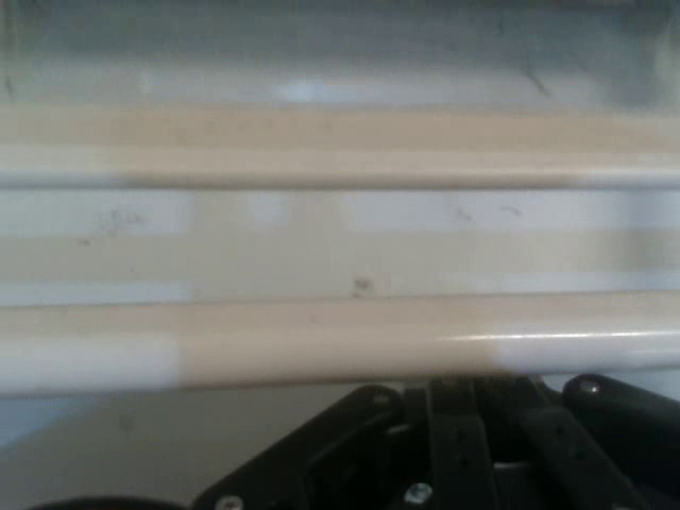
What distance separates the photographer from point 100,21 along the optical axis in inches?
13.26

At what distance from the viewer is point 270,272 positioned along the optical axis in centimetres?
28.9

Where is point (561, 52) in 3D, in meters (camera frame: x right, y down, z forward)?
(0.124, -0.113, 0.364)

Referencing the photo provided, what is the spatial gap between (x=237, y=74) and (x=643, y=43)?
0.766 ft

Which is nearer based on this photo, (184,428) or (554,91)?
(184,428)

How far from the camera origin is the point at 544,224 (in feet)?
1.035

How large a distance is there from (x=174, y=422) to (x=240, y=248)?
0.267ft

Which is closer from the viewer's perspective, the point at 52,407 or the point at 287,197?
the point at 52,407

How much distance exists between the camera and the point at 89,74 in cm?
32.4

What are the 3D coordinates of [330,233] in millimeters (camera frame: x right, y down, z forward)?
(-5, -10, 301)

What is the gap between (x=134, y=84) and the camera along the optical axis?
324 mm

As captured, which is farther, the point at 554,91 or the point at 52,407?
the point at 554,91

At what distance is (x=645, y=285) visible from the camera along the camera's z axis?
306 mm

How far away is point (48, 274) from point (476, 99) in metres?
0.227

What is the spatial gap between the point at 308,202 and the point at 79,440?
141 mm

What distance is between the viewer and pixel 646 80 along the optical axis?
36.3 cm

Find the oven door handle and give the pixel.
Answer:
[320,352]

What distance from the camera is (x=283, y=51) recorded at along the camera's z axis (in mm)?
343
